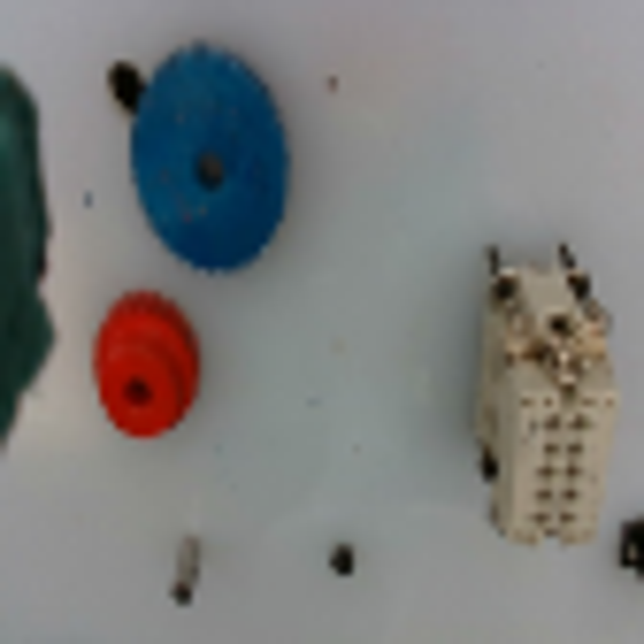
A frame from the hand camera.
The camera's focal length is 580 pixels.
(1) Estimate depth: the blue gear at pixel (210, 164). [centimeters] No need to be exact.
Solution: Approximately 31 cm
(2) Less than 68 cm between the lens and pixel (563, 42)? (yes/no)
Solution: Yes
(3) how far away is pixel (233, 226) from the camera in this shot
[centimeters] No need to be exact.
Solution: Approximately 32 cm
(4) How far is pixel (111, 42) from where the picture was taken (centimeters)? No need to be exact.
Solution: Approximately 31 cm
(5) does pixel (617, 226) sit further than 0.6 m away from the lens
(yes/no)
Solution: No
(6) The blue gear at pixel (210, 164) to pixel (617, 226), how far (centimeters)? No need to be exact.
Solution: Approximately 24 cm
